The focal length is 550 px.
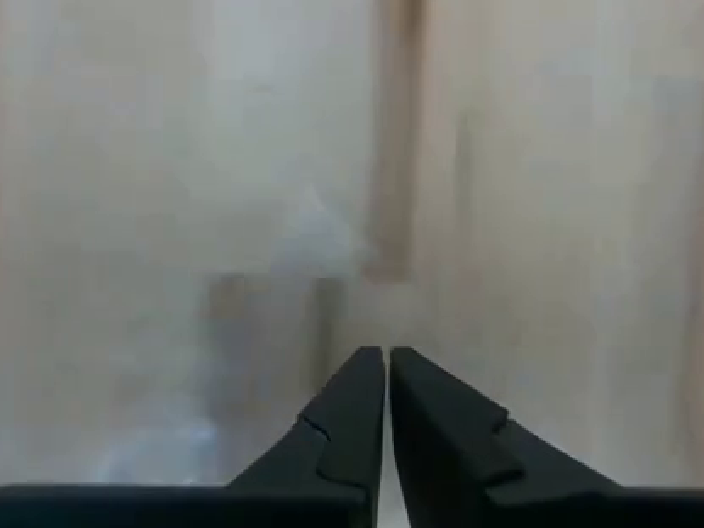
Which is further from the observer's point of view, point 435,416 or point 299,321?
point 299,321

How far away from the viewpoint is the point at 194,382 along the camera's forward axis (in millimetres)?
108

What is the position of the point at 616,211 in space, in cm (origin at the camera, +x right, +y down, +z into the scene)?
(5.7, -1.1, 12.0)

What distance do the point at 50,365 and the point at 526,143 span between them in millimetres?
107

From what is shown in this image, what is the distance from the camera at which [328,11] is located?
11.3 centimetres

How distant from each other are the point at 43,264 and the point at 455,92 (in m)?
0.090

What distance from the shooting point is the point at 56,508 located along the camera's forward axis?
3.3 cm

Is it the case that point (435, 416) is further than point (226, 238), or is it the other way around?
point (226, 238)

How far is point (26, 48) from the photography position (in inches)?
4.14

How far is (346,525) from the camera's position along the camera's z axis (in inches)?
1.32

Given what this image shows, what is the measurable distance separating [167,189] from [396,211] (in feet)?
0.152

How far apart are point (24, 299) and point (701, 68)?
0.150m

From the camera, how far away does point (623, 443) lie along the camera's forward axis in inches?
4.72

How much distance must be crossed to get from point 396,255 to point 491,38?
0.050 metres

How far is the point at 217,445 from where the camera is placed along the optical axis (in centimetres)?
10.9

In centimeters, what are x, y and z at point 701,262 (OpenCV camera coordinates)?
(7.6, 0.0, 12.3)

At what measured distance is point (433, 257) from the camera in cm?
11.5

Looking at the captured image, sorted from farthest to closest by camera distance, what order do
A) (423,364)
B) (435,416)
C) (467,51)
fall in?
(467,51) > (423,364) > (435,416)

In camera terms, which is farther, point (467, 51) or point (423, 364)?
point (467, 51)

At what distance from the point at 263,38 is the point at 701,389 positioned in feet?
0.394

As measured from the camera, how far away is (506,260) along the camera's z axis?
11.7 cm

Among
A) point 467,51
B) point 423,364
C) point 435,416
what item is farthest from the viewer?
point 467,51

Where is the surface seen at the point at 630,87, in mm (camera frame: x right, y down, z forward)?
(60, -38, 121)
